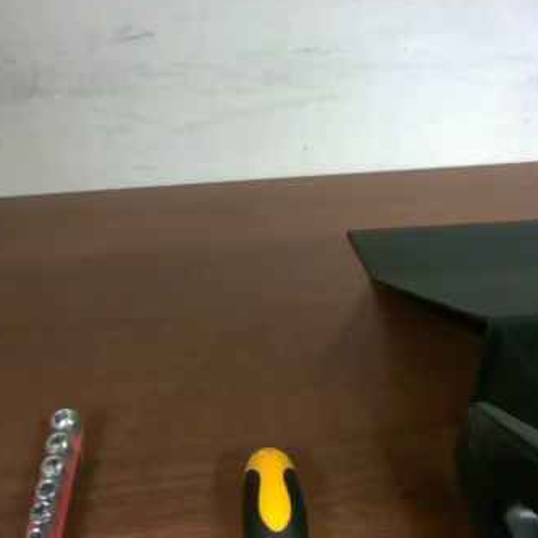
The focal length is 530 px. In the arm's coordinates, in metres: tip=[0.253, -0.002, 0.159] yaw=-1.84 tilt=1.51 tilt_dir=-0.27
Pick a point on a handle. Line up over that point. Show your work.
Handle: at (272, 498)
Spot straight below the gripper: below the image
Gap right in the image ≈ 0.022 m
Gap up in the image ≈ 0.082 m
Image right, in the arm's axes = (cos(yaw), sin(yaw)) = (cos(-1.84), sin(-1.84)) = (-0.266, -0.964)
Image up, in the arm's axes = (-sin(yaw), cos(yaw)) = (0.964, -0.266)
Move = gap right × image right + gap up × image up = 0.022 × (-0.266, -0.964) + 0.082 × (0.964, -0.266) = (0.073, -0.043) m
New position = tip + move = (0.253, -0.002) + (0.073, -0.043) = (0.326, -0.045) m
Distance to move = √(0.073² + (-0.043)²) = 0.085 m
Lined up before the move (within 0.02 m)? 0.085 ≥ 0.02, so no
